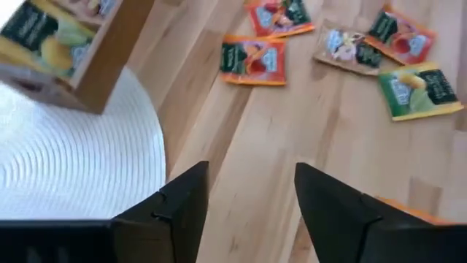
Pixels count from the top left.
**Question:** How far left or right should I steer the arm to line up with the pale vanilla-type packet at (343, 51)? [inches] Tell me briefly.
**Answer:** 5 in right or so.

**Question:** How far is the yellow-green packet at (419, 93) displaced sideways from the gripper fingers? [inches] Tell me briefly.
**Answer:** About 8 in right, I think.

**Question:** Robot self-check: advance 4.2 in in gripper direction; still short of the orange-red tea packet at (253, 55)? (yes/no)
**Answer:** yes

